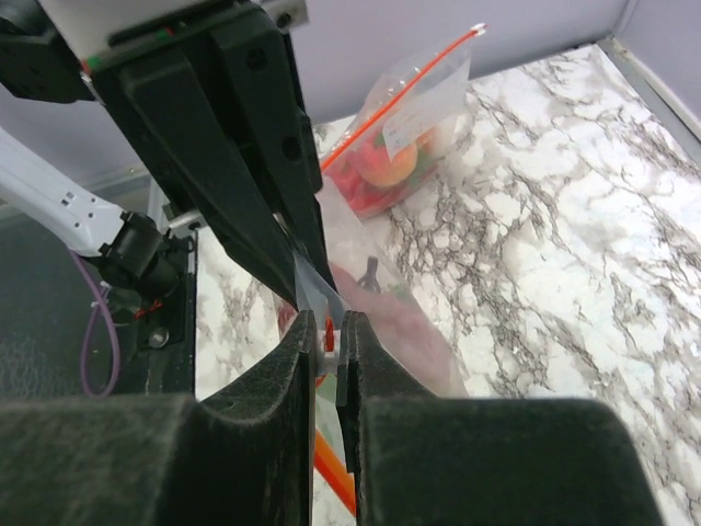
From the viewpoint of this photo, point column 56, row 309 is 67.0 cm away.
The distance from point column 555, row 328 to point column 588, row 456 is 51.3 cm.
The depth at point column 307, row 292 is 17.2 cm.
The depth of point column 98, row 361 is 60.4 cm.
In this photo, of point column 243, row 299 and point column 555, row 328, the one closer to the camera is point column 555, row 328.
Judging by eye, point column 61, row 278 is 70.0 cm from the camera.
The direct distance between point column 307, row 292 and point column 98, row 361 works out to 56.6 cm.
